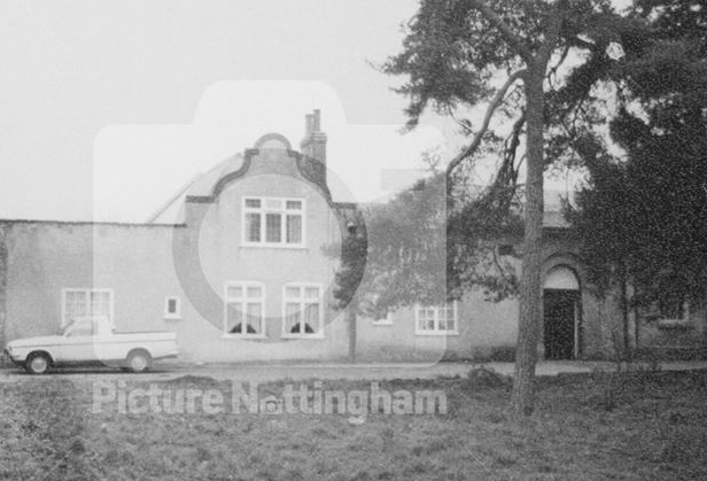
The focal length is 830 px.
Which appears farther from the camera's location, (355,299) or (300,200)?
(300,200)

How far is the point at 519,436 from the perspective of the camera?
12480 millimetres

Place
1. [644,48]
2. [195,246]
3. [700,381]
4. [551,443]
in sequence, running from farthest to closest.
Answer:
[195,246] → [700,381] → [644,48] → [551,443]

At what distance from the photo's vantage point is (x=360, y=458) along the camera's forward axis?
10.3m

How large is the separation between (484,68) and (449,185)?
249 cm

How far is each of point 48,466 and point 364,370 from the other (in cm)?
1671

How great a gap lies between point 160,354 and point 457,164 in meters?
11.3

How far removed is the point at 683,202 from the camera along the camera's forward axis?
1871 cm

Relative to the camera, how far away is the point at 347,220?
29215mm

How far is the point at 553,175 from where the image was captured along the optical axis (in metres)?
19.9

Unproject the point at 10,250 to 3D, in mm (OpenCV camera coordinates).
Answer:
(-11006, 328, 25847)

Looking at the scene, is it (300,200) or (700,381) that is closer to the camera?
(700,381)

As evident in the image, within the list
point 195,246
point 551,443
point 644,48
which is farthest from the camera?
point 195,246

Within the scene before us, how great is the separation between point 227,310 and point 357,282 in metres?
10.6

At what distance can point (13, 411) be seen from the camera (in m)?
13.7

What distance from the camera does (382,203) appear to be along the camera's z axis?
17947 millimetres

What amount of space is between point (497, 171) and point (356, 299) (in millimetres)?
4854

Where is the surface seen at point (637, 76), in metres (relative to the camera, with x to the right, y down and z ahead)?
(5.49, -3.19, 16.91)

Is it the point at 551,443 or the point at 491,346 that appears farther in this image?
the point at 491,346

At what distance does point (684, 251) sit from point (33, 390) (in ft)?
47.7

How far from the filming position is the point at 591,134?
18822 millimetres

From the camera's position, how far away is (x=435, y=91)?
15693mm

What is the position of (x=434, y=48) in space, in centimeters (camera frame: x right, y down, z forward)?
(141, -339, 1502)
